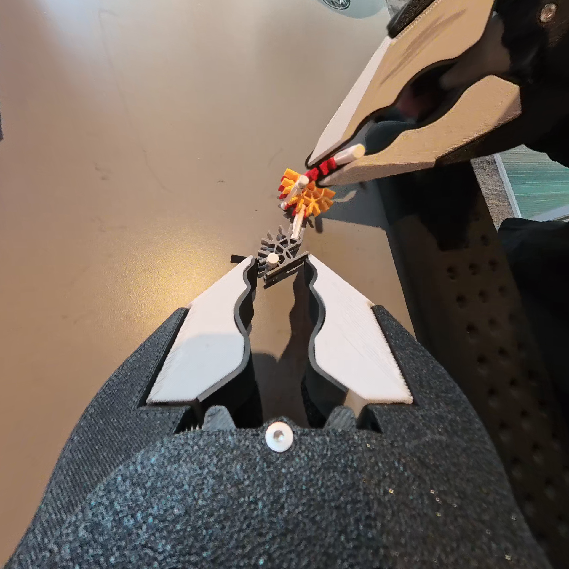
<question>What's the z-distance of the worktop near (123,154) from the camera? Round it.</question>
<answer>0.15m</answer>
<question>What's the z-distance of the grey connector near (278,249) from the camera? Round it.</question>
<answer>0.14m</answer>
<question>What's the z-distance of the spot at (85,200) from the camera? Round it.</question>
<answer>0.14m</answer>
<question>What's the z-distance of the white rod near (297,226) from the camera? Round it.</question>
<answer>0.16m</answer>
